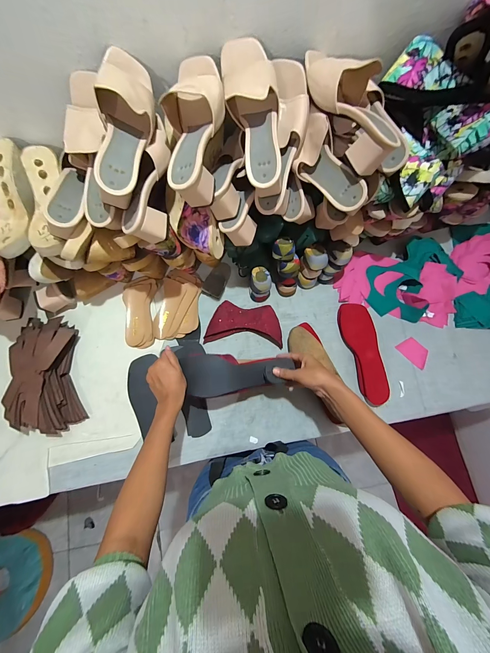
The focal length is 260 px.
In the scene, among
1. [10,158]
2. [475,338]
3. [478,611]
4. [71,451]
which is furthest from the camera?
[475,338]

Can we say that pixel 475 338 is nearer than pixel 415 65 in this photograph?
No

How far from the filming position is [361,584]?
0.625 ft

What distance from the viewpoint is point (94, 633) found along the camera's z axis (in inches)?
8.23

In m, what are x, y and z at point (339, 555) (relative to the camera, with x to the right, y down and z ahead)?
(0.074, 0.181, 0.207)

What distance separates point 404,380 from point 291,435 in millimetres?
311

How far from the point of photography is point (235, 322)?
65.6 centimetres

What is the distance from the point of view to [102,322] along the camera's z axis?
25.70 inches

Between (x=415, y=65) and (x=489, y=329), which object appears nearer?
(x=415, y=65)

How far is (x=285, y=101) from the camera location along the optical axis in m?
0.45

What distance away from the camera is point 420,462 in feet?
1.17

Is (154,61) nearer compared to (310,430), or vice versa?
(154,61)

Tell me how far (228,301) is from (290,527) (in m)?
0.52

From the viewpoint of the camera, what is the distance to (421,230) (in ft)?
2.35

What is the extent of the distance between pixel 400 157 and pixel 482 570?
1.851 feet

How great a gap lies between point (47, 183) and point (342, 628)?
0.75 m

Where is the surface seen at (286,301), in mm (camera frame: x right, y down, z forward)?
(110, -68, 703)

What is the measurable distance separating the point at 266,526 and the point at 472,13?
768 mm

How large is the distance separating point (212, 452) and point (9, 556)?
126.4 cm

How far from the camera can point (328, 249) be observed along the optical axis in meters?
0.64

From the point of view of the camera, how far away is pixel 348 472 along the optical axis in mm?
1221

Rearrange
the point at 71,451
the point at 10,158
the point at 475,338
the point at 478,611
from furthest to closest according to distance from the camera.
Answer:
the point at 475,338 > the point at 71,451 > the point at 10,158 > the point at 478,611

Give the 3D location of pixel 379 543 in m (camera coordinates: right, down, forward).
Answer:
(0.106, 0.171, 0.208)
